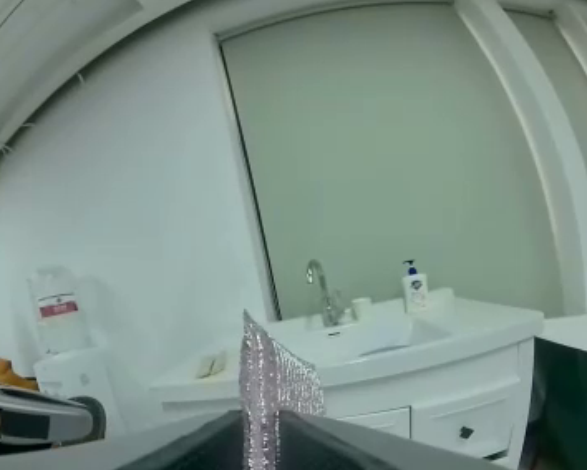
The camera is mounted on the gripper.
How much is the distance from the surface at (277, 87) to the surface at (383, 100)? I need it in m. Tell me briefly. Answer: Best guess: 0.6 m.
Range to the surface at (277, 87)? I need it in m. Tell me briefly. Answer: Somewhere near 1.3 m.
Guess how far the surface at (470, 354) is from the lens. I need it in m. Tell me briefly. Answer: 0.5 m or so.
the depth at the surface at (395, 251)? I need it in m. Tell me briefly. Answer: Looks like 1.1 m.
